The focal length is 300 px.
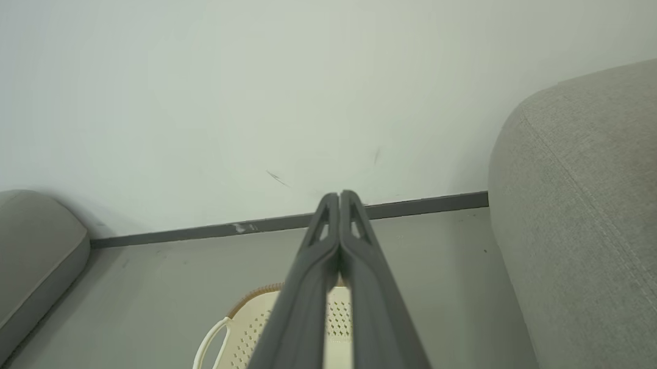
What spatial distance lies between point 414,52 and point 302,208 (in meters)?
0.354

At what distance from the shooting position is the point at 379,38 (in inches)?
19.05

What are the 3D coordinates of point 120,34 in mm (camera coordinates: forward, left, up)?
(520, 351, 254)

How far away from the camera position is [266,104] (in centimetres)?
54.9

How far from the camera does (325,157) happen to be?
584 mm

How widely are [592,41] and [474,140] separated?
20.8cm

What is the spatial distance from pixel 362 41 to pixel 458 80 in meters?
0.166

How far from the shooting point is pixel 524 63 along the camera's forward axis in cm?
47.9

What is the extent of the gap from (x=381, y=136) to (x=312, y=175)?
0.497 ft

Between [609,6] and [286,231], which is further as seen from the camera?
[286,231]

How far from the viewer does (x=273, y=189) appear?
62.8cm

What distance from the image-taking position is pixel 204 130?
0.585m

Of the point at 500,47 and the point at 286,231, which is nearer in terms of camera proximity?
the point at 500,47

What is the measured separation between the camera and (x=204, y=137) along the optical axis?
592mm

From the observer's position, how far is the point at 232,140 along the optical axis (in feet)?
1.933

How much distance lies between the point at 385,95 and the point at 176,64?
0.362m

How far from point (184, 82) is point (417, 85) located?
401 millimetres

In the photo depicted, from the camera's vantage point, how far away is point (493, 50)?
0.476 m

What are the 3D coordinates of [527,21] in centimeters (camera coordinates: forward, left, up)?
(45.5, -28.9, 23.6)

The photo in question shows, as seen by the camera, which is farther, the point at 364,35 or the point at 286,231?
the point at 286,231

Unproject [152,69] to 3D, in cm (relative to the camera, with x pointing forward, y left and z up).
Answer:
(54.2, 30.9, 20.3)
